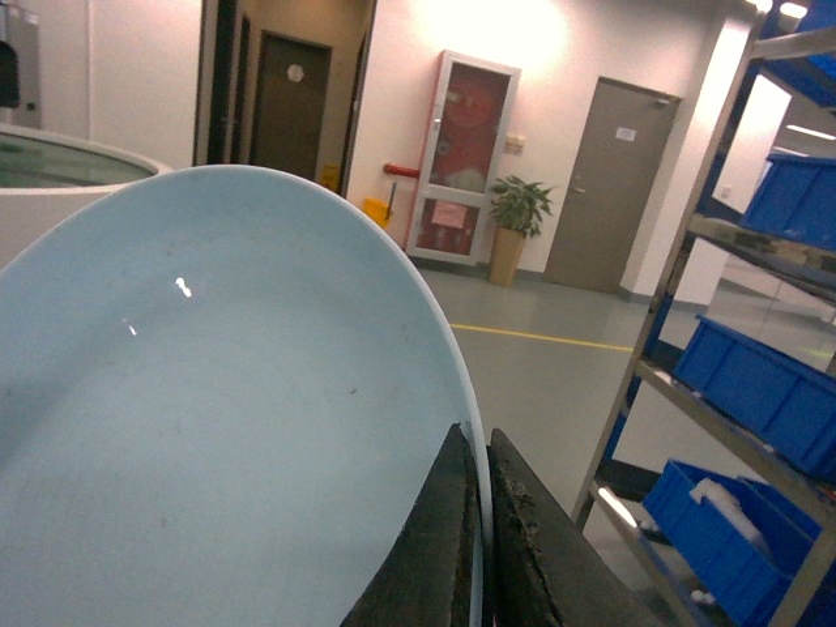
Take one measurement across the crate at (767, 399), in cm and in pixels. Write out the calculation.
Actual span ~ 18.0 cm
Edges: (752, 430), (789, 357)
Apparent span = sqrt((789 - 752)**2 + (430 - 357)**2) = 82 px
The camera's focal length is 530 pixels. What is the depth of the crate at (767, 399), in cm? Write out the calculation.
Distance = focal length * actual span / apparent span = 530 * 18.0 / 82 = 116.3 cm
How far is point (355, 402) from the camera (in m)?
0.12
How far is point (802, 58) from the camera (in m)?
1.18
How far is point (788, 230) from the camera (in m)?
1.17
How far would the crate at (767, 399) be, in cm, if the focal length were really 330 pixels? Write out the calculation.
Distance = focal length * actual span / apparent span = 330 * 18.0 / 82 = 72.4 cm
